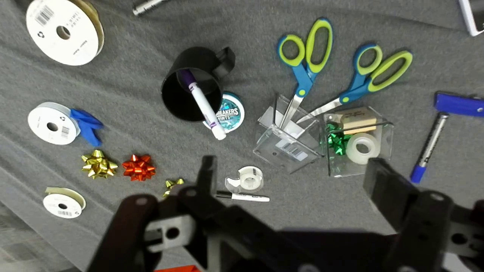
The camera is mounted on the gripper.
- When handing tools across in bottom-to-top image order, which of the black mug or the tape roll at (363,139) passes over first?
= the tape roll
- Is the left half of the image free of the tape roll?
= yes
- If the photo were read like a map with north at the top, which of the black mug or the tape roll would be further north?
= the black mug
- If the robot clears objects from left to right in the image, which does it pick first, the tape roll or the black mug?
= the black mug
